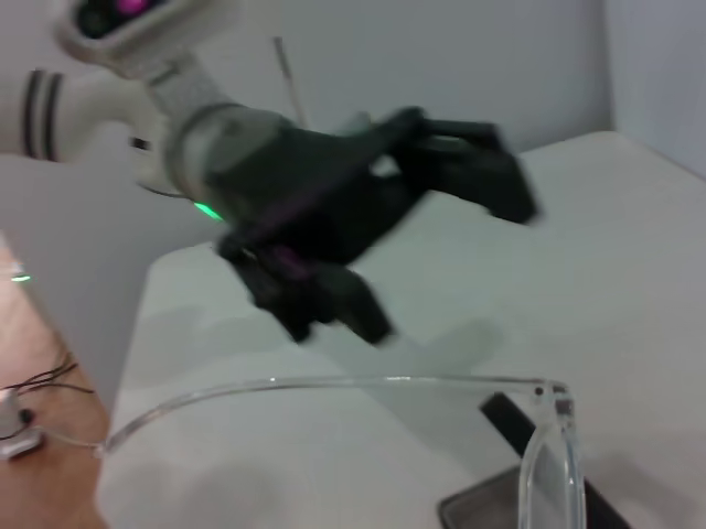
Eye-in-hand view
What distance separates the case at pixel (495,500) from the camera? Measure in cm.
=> I'd estimate 40.2 centimetres.
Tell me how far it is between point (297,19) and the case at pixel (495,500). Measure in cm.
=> Around 52.0 centimetres, point to point.
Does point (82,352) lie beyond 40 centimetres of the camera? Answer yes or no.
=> Yes.
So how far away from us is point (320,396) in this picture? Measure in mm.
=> I'd estimate 522 millimetres.
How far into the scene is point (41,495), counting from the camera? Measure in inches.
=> It's roughly 59.0 inches from the lens.
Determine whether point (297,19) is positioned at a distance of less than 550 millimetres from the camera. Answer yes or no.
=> No.
